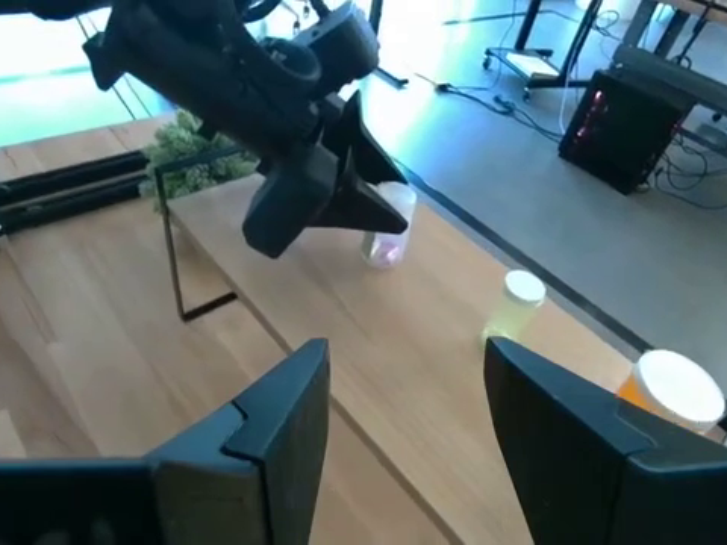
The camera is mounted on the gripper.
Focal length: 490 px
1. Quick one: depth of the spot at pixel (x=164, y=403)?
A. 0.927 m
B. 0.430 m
B
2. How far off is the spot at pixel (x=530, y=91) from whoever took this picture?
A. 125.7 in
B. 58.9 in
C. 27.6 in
A
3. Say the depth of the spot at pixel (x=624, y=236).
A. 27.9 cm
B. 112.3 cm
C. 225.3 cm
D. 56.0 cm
C
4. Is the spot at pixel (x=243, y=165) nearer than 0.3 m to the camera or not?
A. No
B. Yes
A
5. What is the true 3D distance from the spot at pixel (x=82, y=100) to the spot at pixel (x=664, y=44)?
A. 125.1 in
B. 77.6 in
A
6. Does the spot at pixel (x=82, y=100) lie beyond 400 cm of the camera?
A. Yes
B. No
B
